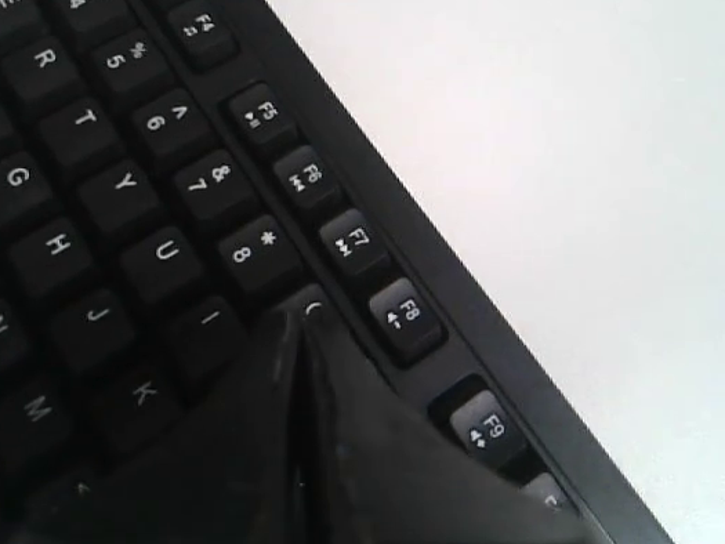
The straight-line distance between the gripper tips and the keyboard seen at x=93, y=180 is 71 mm.
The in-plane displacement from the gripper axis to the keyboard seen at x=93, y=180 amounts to 46 mm to the left and 25 mm up.
